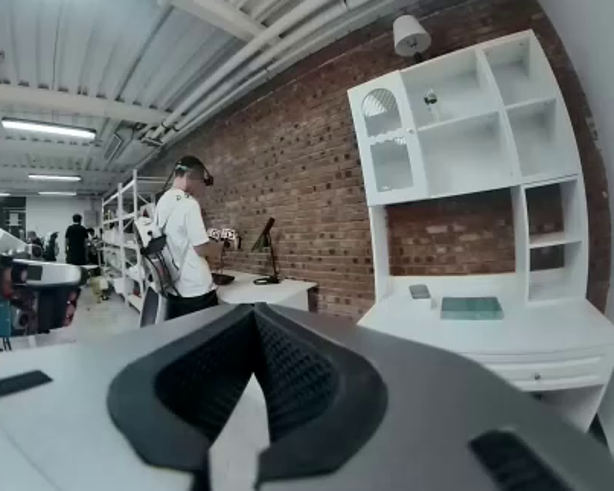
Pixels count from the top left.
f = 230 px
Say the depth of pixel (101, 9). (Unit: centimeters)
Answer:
65.6
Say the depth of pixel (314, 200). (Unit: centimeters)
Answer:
169.6
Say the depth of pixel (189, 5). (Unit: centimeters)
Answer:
85.5
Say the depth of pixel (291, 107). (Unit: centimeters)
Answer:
165.4
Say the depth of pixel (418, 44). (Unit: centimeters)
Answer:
95.9
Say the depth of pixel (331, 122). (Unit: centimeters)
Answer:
151.0
